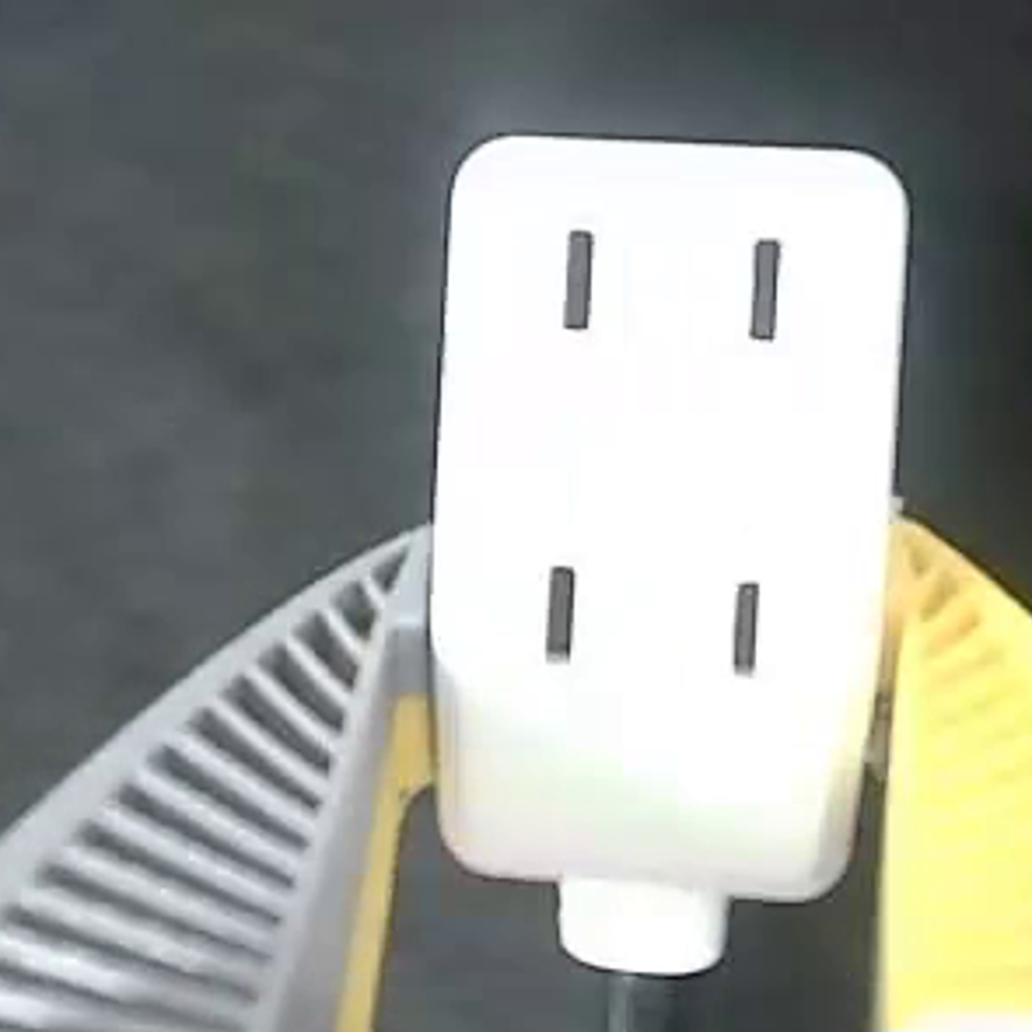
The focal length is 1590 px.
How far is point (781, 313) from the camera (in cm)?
10.7
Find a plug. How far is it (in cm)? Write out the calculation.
Location: (673, 320)
Endpoints: (638, 971), (682, 146)
Apparent size = √((682 − 638)² + (971 − 146)²) = 826 px
Real size ≈ 5.9 cm
Distance from the camera = focal length × real size ÷ apparent size = 1590 × 5.9 ÷ 826 = 11.4 cm
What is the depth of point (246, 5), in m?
0.141
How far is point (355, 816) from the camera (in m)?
0.097
